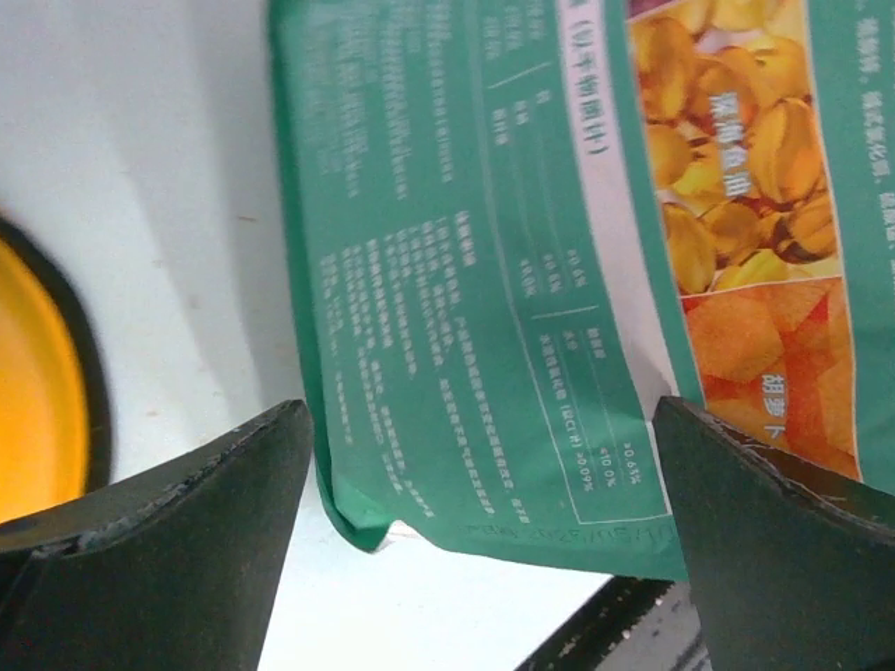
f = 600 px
To bring the tool in line with the bag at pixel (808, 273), nudge it right.
Counting only the direction the gripper points, the bag is ahead of the jaw tips by 1 centimetre.
